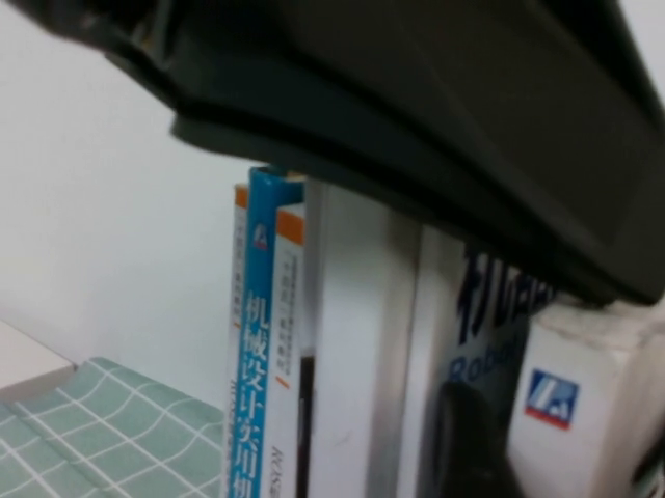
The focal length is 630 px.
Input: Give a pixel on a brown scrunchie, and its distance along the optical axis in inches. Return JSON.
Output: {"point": null, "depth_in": null}
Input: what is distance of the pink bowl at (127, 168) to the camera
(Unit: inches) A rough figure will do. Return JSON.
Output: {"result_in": null}
